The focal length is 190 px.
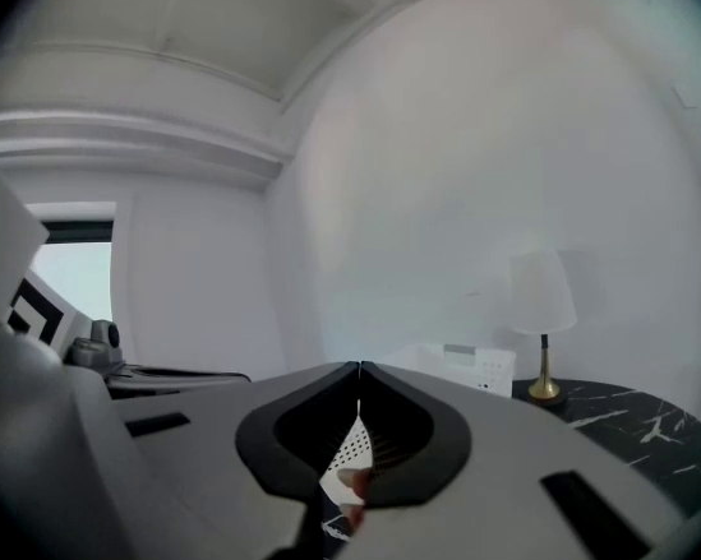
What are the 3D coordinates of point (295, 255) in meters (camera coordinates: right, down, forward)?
(-0.330, -0.143, 1.132)

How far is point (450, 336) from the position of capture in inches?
22.45

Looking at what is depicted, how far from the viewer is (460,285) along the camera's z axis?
0.537 m

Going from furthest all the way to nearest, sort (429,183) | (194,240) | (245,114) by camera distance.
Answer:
(245,114), (194,240), (429,183)

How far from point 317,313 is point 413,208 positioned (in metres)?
0.720

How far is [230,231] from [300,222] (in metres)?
0.570

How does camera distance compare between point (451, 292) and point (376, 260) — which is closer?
point (451, 292)

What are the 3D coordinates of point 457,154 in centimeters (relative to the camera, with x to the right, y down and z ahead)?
(33.6, -39.4, 48.4)

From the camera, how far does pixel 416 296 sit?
64.3 centimetres

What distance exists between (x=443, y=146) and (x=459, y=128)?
81 millimetres

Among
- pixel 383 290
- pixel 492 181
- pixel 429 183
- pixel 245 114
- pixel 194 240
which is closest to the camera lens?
pixel 492 181

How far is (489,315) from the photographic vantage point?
48.2cm

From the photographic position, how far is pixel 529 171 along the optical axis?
1.167ft

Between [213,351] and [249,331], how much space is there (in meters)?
0.268

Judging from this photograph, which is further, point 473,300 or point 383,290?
point 383,290

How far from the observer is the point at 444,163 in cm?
51.7

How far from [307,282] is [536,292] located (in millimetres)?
998

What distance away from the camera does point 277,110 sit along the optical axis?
1.459 m

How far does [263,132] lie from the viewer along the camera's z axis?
52.27 inches

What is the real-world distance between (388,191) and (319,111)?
0.773 m

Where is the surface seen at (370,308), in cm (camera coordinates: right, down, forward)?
(8.3, 11.6, 78.4)

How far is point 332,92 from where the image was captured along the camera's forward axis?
82.1cm

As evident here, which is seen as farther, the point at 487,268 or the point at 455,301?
the point at 455,301
